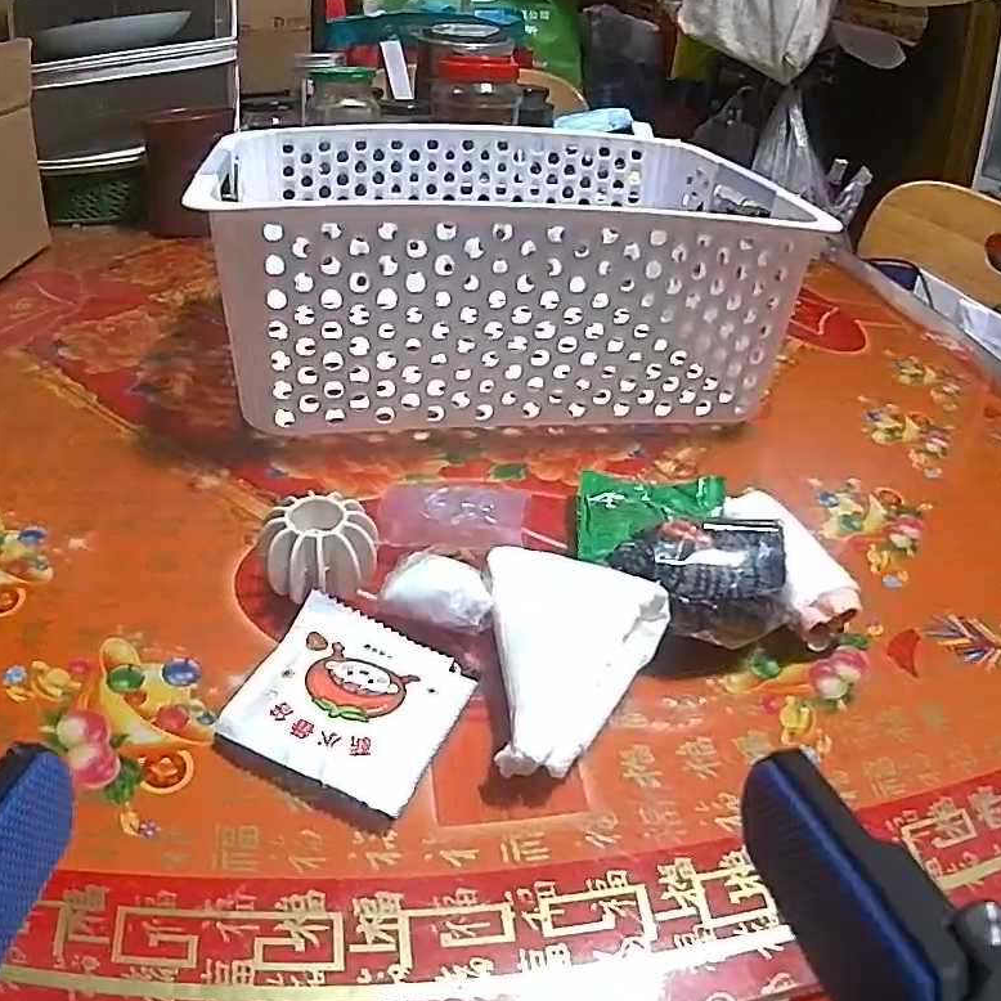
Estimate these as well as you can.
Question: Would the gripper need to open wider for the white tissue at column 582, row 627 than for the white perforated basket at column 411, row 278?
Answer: no

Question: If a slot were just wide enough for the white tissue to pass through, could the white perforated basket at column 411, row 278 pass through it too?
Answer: no

